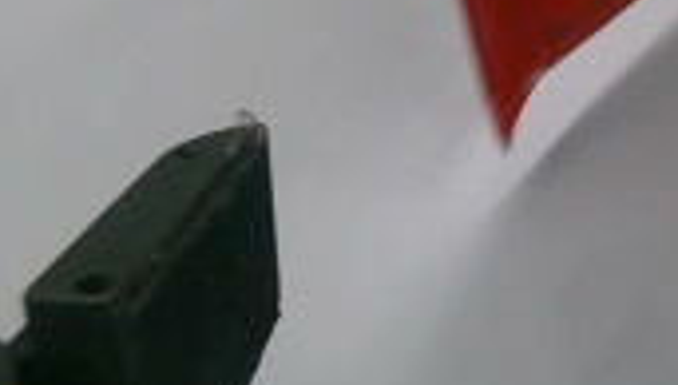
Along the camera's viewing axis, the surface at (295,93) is 26.7 centimeters out.
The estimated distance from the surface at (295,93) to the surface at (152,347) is 19.7 centimeters.
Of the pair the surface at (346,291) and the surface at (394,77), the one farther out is the surface at (394,77).
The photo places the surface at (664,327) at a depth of 20.4 centimeters.
